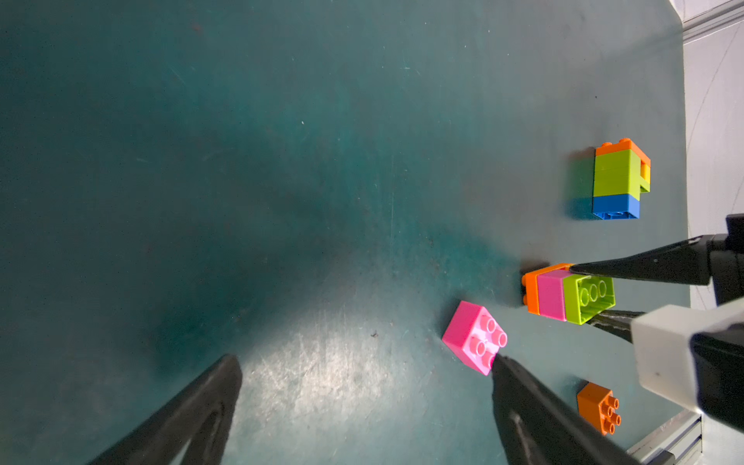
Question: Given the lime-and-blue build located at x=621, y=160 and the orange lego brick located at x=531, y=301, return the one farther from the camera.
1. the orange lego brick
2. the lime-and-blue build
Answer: 2

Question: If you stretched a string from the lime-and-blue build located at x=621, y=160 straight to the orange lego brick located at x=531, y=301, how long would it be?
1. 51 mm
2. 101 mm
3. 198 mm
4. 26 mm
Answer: 3

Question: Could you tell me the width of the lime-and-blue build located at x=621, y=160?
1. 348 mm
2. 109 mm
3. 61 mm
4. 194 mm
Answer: 3

